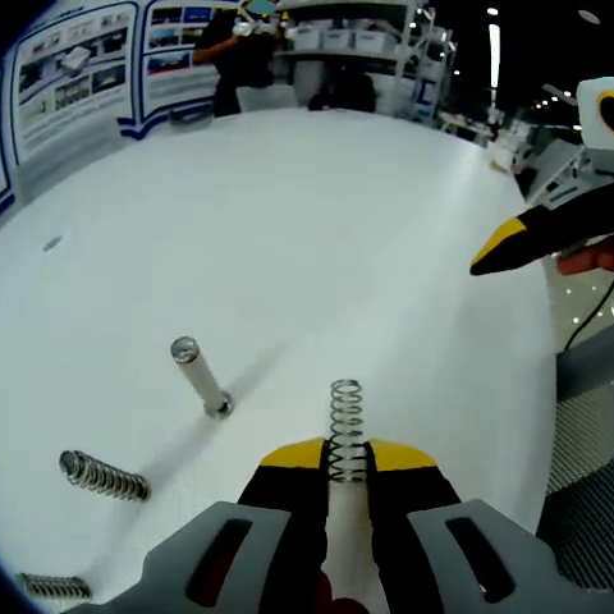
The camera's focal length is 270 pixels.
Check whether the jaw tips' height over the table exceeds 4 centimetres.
nope
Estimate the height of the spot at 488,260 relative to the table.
roughly 6.4 centimetres
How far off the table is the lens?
roughly 14.2 centimetres
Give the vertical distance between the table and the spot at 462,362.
roughly 0.0 centimetres
